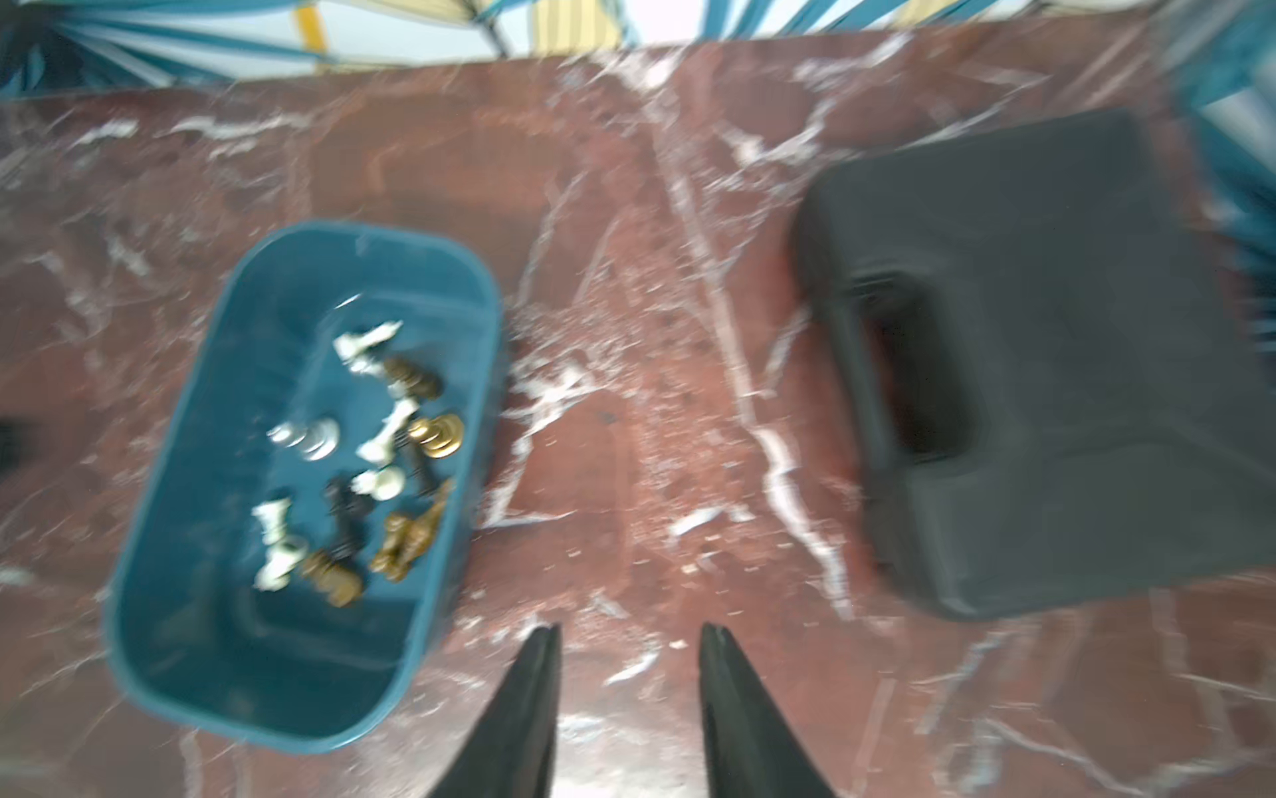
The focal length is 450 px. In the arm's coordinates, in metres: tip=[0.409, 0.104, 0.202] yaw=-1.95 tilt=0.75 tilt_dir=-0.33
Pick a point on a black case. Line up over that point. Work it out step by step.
Black case: at (1065, 413)
Where the gripper would land: (642, 575)
Offset right in the image ≈ 0.206 m
Offset up in the image ≈ 0.075 m
Image right, in the arm's axes = (cos(yaw), sin(yaw)) = (cos(-1.95), sin(-1.95)) = (-0.370, -0.929)
Image up, in the arm's axes = (-sin(yaw), cos(yaw)) = (0.929, -0.370)
Move = offset right * image right + offset up * image up = 0.206 * (-0.370, -0.929) + 0.075 * (0.929, -0.370) = (-0.007, -0.219) m
Goal = tip + move = (0.409, 0.104) + (-0.007, -0.219) = (0.402, -0.115) m
Length of the move = sqrt((-0.007)^2 + (-0.219)^2) = 0.219 m
Lined up already (within 0.02 m)? 0.219 >= 0.02, so no
